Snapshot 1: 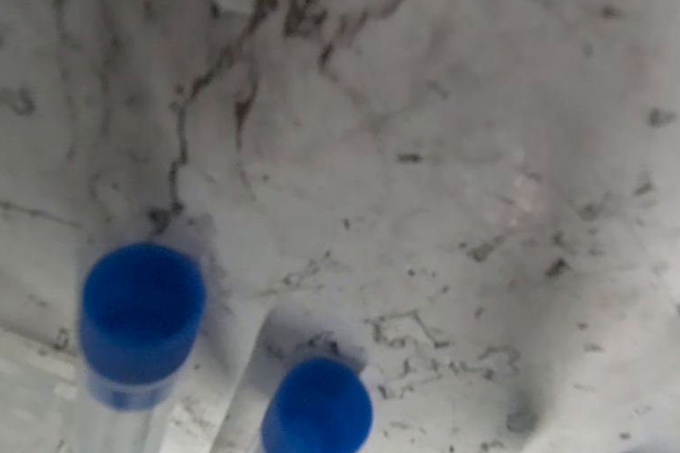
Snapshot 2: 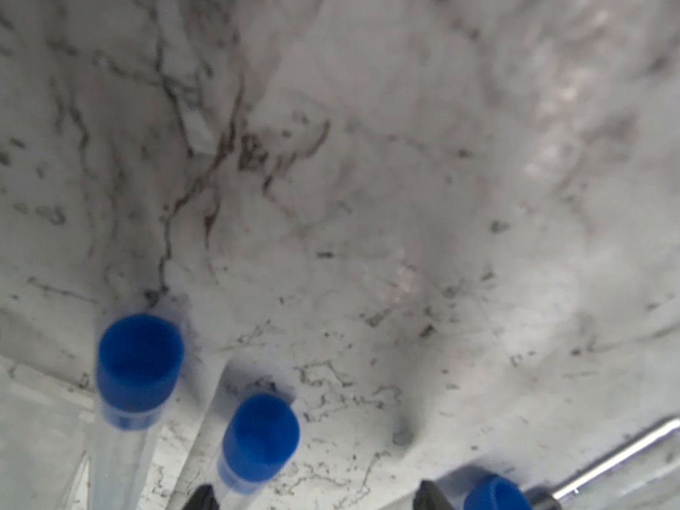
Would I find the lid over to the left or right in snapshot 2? left
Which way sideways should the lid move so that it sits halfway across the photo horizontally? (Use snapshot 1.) right
